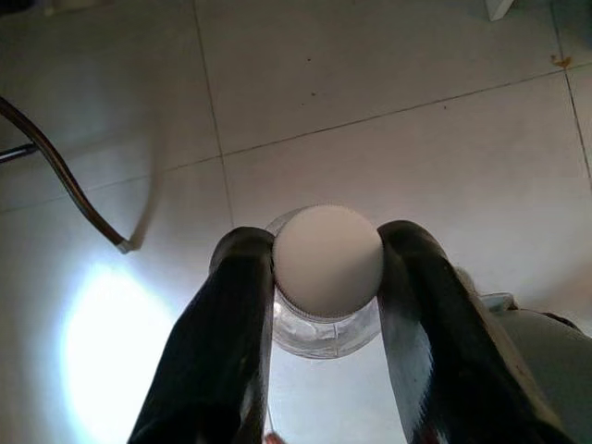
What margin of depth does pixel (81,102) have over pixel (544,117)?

221 mm

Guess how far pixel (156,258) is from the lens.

720 mm

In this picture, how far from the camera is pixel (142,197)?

730 mm

